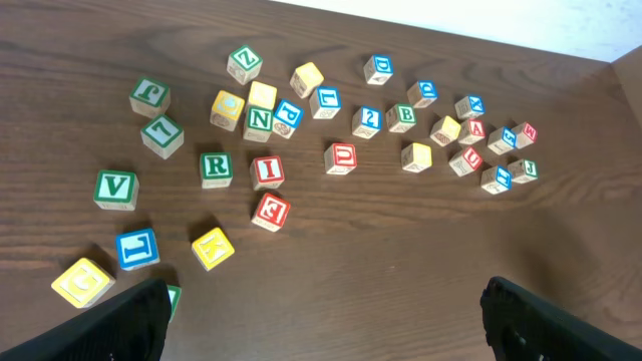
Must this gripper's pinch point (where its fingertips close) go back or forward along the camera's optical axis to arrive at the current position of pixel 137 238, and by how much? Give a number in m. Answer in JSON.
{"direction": "forward", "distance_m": 0.198}

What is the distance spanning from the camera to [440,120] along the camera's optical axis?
0.504m

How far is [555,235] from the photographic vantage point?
555 mm

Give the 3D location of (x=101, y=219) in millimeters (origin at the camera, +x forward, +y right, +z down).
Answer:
(313, -215, 37)

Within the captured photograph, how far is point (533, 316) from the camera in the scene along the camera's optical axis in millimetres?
73

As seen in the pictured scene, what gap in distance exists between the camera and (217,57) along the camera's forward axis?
41.7 cm

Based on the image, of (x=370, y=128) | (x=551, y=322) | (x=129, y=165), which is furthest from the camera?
(x=370, y=128)

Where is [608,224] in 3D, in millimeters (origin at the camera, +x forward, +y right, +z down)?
(623, 551, 84)

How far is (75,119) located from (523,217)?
0.634 m

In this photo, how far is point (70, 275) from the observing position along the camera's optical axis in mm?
267

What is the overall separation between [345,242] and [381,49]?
0.329 m

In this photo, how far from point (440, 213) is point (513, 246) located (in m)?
0.143

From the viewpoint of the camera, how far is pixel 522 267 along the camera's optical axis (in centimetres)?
50.2

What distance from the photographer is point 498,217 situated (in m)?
0.516

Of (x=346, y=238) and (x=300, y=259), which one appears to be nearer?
(x=300, y=259)

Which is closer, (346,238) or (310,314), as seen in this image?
(310,314)

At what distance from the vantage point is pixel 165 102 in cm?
35.4

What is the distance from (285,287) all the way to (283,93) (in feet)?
0.810

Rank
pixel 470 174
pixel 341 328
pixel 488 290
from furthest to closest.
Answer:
pixel 470 174 → pixel 341 328 → pixel 488 290

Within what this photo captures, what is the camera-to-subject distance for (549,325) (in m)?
0.068

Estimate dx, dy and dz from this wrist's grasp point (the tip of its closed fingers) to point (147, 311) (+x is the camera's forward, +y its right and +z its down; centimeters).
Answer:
(-1.1, -4.5, 0.0)

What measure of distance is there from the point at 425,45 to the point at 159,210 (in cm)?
51.1

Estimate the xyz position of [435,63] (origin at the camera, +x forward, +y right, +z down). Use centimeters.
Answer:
(57.8, 20.0, -20.9)

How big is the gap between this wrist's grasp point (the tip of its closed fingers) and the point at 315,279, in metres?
0.290

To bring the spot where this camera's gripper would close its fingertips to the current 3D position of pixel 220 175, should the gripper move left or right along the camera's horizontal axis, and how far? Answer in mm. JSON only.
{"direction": "left", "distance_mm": 107}

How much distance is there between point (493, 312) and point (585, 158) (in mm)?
761

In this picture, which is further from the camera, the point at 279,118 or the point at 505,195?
the point at 505,195
